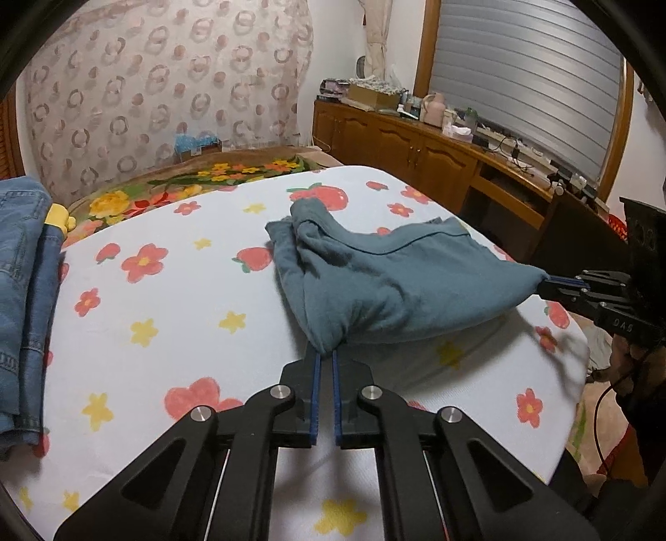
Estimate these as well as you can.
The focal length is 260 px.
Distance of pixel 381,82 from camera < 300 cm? yes
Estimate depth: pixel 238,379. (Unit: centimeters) approx. 14.2 cm
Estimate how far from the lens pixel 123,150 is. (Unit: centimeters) approx. 113.6 cm
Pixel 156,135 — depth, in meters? approx. 1.230 m
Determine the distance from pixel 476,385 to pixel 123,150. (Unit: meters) approx. 1.993 m
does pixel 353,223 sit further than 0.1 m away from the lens yes
